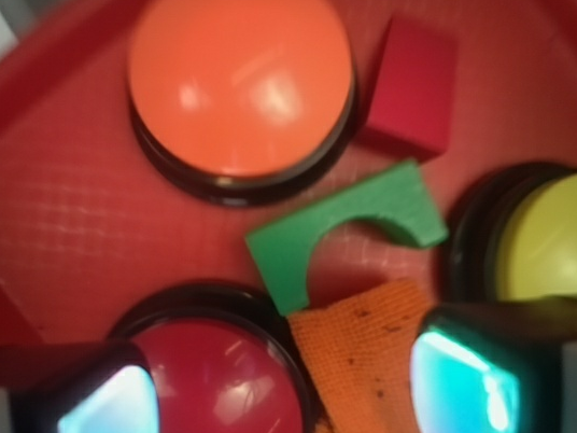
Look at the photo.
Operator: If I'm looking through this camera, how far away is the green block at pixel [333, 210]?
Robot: Relative to the camera, the green block at pixel [333, 210] sits at a depth of 0.112 m.
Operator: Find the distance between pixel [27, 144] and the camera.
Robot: The z-distance from the camera to pixel [27, 144] is 0.138 m.
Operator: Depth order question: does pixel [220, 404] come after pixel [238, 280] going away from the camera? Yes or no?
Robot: no
